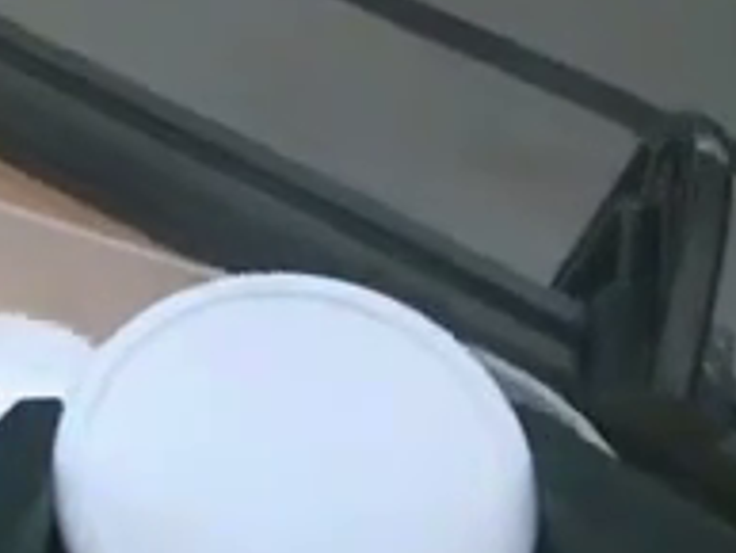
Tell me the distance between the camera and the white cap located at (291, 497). 3.6 in
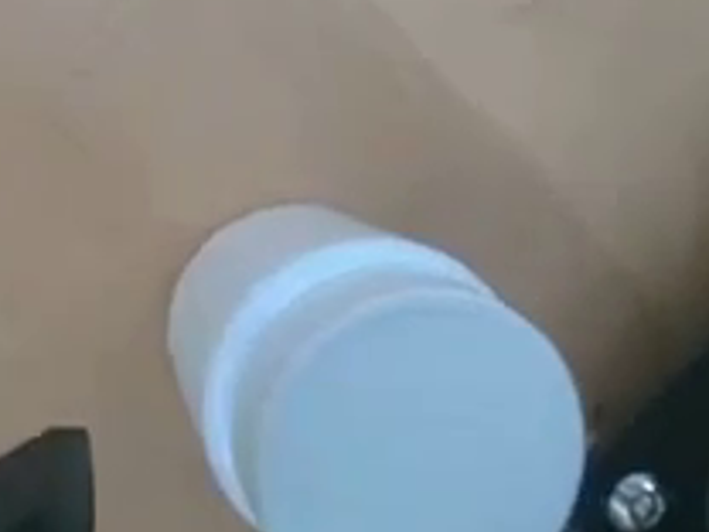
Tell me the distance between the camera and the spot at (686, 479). 6.9 in
